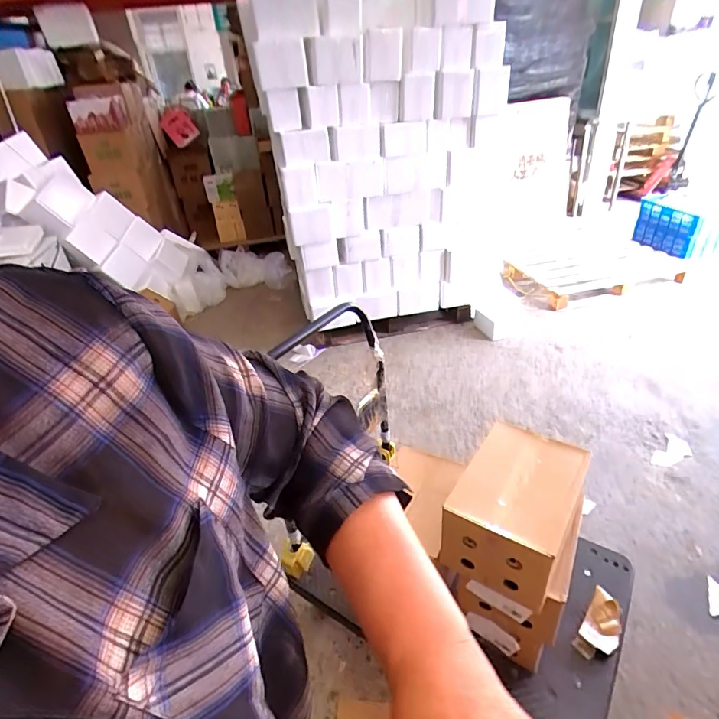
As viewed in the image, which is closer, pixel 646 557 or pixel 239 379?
pixel 239 379

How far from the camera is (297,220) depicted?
2.349 meters

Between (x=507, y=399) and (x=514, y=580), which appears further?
(x=507, y=399)

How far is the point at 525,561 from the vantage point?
791 mm

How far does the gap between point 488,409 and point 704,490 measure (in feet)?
2.773

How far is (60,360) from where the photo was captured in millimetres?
213

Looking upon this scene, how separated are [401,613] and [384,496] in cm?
8.1

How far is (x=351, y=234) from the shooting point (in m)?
2.398

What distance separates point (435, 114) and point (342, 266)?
0.904 metres

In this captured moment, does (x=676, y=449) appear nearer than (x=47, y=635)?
No

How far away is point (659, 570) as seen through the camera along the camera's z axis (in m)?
1.449

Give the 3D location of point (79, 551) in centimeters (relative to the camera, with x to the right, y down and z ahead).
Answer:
(-12.1, 8.3, 19.8)

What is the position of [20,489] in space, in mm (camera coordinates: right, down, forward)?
(-139, 53, 186)

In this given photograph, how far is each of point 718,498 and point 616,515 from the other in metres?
0.376

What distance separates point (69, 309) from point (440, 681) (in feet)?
0.928

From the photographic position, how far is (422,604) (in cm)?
29.3

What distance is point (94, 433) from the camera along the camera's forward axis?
21.7 centimetres

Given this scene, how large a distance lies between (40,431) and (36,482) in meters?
0.022

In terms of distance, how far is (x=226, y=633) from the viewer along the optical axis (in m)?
0.235

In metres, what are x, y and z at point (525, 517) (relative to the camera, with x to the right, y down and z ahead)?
(0.299, 0.285, 0.822)

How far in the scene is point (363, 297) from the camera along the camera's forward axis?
2.735 metres

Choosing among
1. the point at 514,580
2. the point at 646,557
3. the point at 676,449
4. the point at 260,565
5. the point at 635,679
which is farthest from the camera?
the point at 676,449

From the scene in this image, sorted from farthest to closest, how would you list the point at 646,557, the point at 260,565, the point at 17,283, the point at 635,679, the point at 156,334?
the point at 646,557
the point at 635,679
the point at 260,565
the point at 156,334
the point at 17,283
